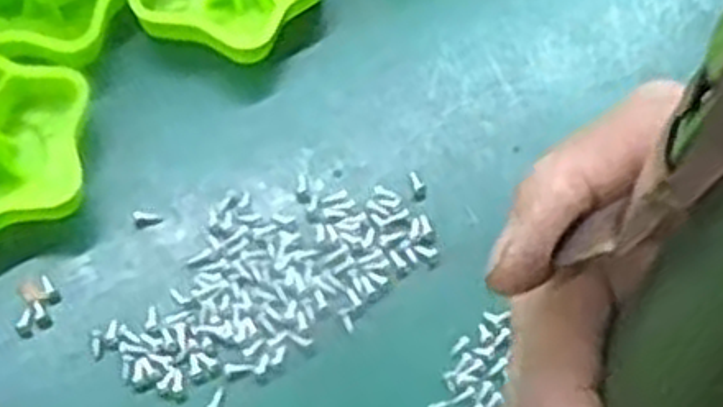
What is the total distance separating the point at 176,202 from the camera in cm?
37.4

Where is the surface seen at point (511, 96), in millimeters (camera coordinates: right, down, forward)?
(53, -38, 397)

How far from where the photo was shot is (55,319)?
0.35 metres

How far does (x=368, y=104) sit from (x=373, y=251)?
0.06 meters

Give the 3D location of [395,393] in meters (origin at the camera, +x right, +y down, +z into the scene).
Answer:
(0.010, 0.058, 0.349)

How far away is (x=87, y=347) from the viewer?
34.9 centimetres

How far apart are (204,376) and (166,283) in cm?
3.3

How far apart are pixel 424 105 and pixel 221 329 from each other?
10.7 cm

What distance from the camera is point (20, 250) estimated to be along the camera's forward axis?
0.37 meters

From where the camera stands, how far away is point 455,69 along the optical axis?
1.324 ft

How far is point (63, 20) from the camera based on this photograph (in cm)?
40.1

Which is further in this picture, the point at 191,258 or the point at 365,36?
the point at 365,36

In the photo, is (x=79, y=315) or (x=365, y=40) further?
(x=365, y=40)

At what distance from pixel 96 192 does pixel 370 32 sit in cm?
11.4

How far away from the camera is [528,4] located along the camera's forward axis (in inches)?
16.37

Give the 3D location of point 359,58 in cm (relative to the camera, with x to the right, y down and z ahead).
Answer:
(-0.1, -5.2, 40.7)

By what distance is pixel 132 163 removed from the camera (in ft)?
1.25

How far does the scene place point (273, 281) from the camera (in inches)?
14.18

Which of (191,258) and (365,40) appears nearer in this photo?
(191,258)
